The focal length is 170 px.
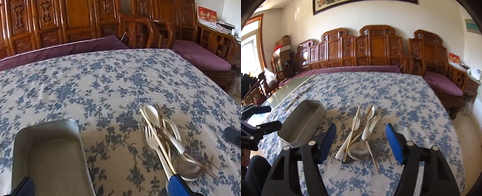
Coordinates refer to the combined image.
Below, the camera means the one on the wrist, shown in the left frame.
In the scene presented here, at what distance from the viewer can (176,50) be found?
1.099 m

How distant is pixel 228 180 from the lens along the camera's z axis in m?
0.258

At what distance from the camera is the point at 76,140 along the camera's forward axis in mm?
317

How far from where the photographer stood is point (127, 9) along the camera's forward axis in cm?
132.0

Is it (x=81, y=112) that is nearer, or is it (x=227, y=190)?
(x=227, y=190)

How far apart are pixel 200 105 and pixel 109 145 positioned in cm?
30.5

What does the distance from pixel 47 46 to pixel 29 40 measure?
16.2cm

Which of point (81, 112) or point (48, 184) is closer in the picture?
point (48, 184)

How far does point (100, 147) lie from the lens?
12.28 inches

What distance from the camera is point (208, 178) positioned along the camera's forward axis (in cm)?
26.4

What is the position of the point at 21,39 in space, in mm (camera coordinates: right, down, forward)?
(-753, -505, 1096)

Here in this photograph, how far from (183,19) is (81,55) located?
1250 millimetres

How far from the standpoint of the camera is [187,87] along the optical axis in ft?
1.749

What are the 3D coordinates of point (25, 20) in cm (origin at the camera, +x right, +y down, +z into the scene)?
(-70.7, -65.2, 105.6)

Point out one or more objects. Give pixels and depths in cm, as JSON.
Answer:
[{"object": "blue-flowered tablecloth", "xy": [102, 86], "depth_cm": 49.0}, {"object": "empty grey metal tray", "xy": [54, 184], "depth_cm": 23.6}, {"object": "carved wooden bench", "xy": [75, 14], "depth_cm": 117.4}]

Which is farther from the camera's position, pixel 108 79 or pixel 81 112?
pixel 108 79

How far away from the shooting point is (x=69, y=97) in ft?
1.447

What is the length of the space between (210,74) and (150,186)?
3.451 feet
